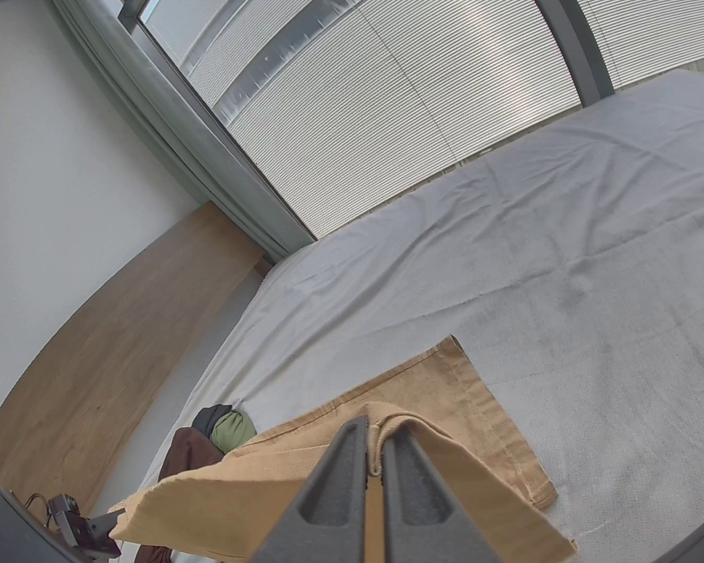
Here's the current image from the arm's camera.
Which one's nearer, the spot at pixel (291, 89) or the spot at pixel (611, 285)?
spot at pixel (611, 285)
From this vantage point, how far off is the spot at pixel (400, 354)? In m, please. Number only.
0.407
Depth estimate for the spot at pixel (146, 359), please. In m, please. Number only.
0.808
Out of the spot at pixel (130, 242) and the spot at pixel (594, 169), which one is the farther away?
spot at pixel (130, 242)
